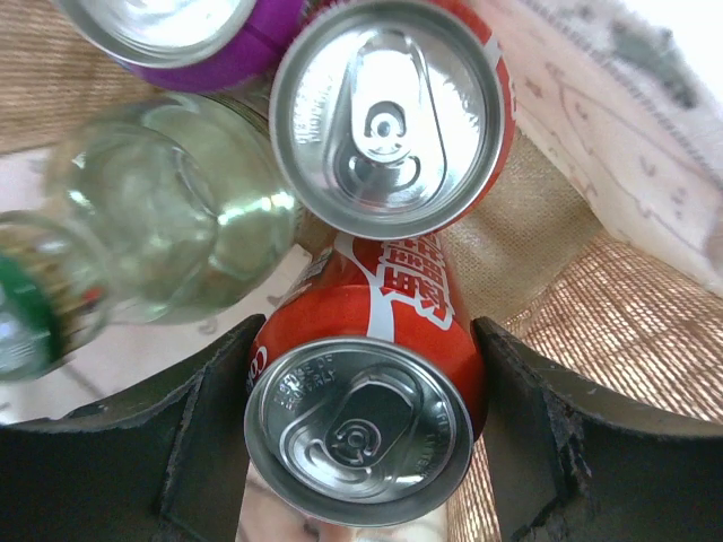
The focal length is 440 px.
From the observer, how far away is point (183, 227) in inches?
3.97

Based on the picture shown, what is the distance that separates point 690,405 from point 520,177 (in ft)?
0.42

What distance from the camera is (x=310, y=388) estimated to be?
10.1cm

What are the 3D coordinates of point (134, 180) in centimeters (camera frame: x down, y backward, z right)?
(-2.0, -9.6, -5.1)

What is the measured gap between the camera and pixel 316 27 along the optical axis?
0.10 m

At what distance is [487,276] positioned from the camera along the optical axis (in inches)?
9.07

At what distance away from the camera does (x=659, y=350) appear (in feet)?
0.42

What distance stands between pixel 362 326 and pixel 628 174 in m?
0.09

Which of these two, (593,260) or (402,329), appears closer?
(402,329)

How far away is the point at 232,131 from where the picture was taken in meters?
0.12

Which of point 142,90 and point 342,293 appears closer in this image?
point 342,293

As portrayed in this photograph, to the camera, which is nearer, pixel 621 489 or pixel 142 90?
pixel 621 489

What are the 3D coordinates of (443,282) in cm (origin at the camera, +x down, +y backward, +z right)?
(0.3, -12.8, 2.2)

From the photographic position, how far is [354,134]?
102mm

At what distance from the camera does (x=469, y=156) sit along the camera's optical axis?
102mm

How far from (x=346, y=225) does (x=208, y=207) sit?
34 millimetres

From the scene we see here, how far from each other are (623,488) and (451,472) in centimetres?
5.0

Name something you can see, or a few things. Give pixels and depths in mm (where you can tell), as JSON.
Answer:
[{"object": "purple can", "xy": [193, 34], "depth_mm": 99}, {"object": "clear bottle", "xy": [171, 226]}, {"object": "red can", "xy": [362, 434], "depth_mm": 103}]
